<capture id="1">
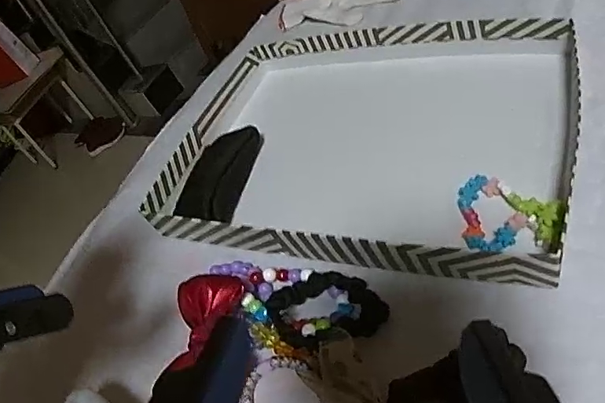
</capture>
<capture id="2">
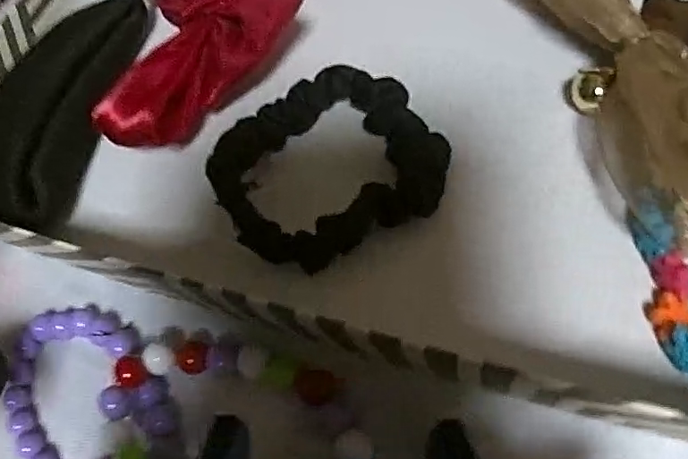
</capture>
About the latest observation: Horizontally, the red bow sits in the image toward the left.
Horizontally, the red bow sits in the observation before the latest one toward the left.
